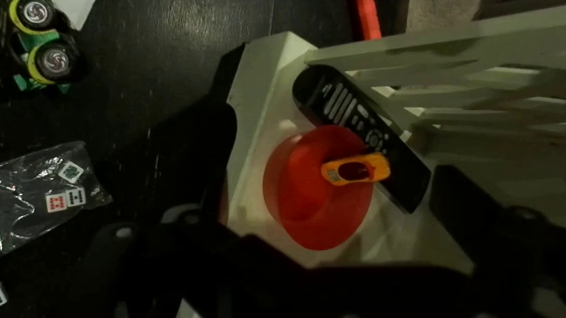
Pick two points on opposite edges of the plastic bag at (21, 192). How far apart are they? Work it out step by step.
Physical size ≈ 7.2 cm
Endpoints: (6, 161), (42, 234)
Apparent size = √((42 - 6)² + (234 - 161)²) = 81 px
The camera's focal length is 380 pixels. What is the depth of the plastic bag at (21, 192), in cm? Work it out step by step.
Depth = focal length × physical size / apparent size = 380 × 7.2 / 81 = 33.8 cm
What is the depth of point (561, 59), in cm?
23.8
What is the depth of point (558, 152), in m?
0.373
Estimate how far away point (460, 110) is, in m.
0.397
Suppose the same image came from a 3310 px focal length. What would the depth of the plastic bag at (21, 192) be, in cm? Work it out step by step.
Depth = focal length × physical size / apparent size = 3310 × 7.2 / 81 = 294.2 cm
